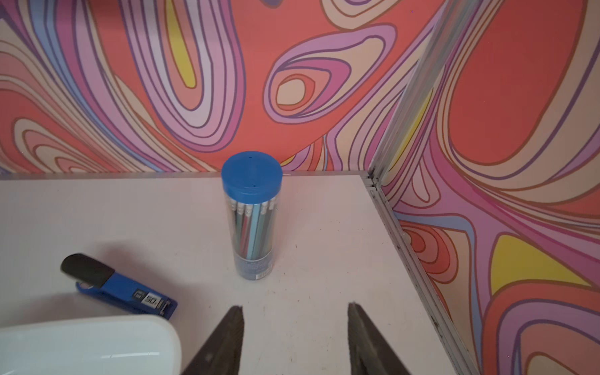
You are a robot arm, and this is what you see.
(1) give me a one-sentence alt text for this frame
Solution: A gripper's view of a white tabletop with a few items on it, set against a wall with a colorful swirling pattern.
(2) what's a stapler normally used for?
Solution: fastening sheets of paper together
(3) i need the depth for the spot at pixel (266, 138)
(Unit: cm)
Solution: Around 52.4 cm.
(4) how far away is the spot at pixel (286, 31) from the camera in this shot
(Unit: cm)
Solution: 38.8 cm, roughly.
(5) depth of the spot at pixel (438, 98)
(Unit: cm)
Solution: Somewhere near 42.2 cm.
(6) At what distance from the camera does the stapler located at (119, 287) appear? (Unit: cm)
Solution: That's 29.8 cm.
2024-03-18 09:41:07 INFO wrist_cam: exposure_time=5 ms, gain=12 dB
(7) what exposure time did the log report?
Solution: 5 ms
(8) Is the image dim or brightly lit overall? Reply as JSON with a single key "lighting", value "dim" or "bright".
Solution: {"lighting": "dim"}
